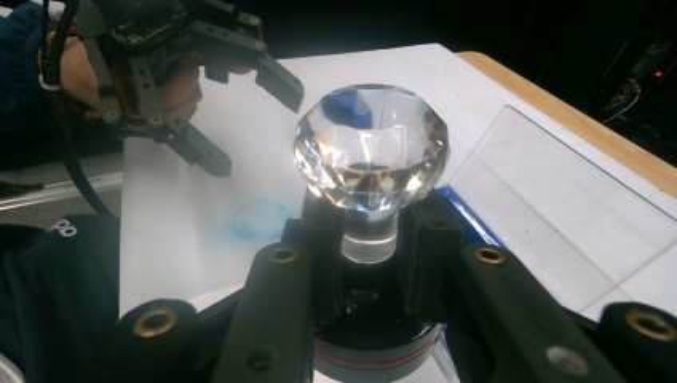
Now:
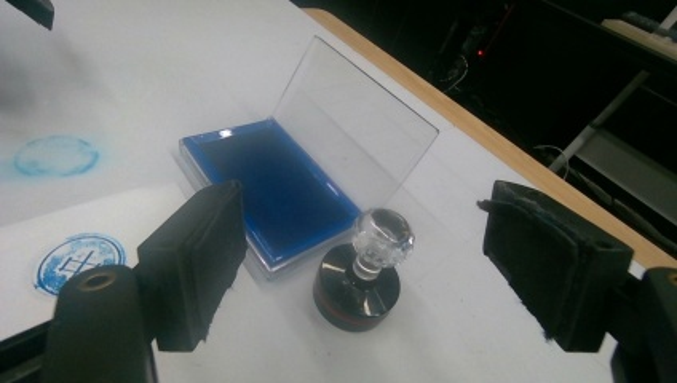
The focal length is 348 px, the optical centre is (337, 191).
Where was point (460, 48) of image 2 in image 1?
[630, 71]
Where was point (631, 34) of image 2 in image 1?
out of view
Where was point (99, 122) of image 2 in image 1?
[291, 185]
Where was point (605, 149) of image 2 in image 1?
out of view
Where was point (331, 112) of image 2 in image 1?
[520, 185]
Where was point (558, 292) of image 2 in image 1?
on the gripper
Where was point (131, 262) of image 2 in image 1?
hidden
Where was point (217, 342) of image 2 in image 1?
out of view
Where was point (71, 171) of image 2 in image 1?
[272, 235]
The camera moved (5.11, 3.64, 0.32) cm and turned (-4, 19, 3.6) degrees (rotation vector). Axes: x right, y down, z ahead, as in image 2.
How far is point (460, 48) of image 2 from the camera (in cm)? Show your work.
Match in image 1: (630, 71)
Lens distortion: small
Without the rotation = (630, 71) rotated by (4, -19, -3.6) degrees = (469, 55)
Disparity in x = 469 − 460 = 9 px, too small to triangulate
Depth ≈ 182.4 cm
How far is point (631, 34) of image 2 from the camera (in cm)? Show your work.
Match in image 1: out of view, so can't triangulate
Depth ≈ 93.6 cm
